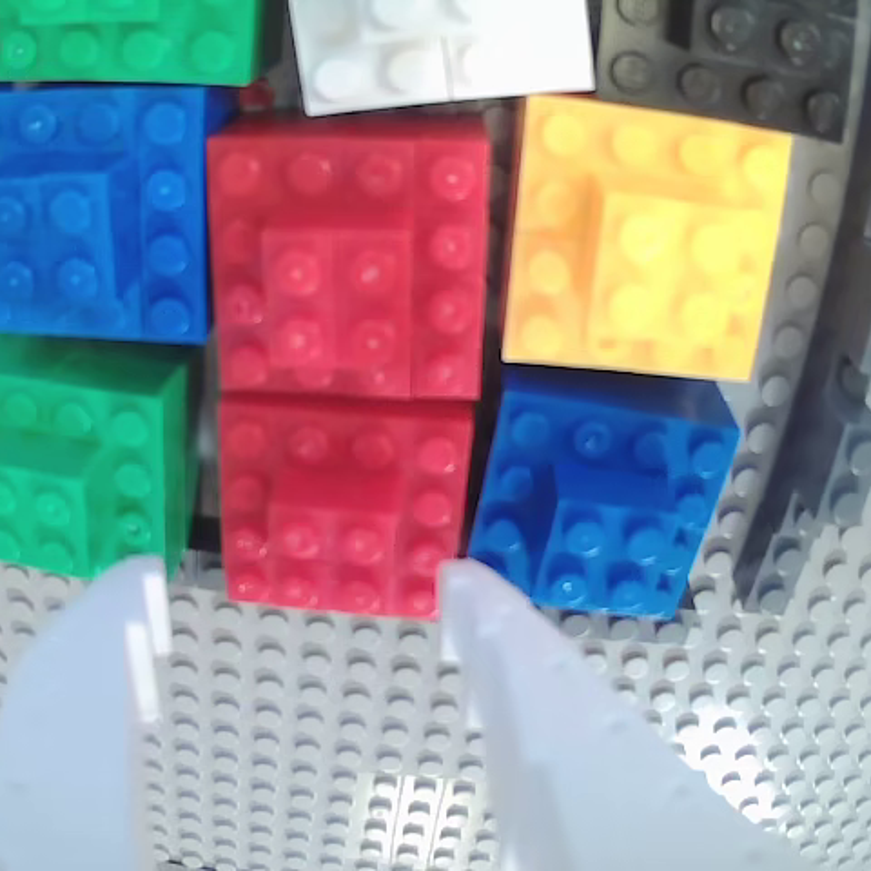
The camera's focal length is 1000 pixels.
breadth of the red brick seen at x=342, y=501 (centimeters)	3.2
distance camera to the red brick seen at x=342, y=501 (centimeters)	12.1
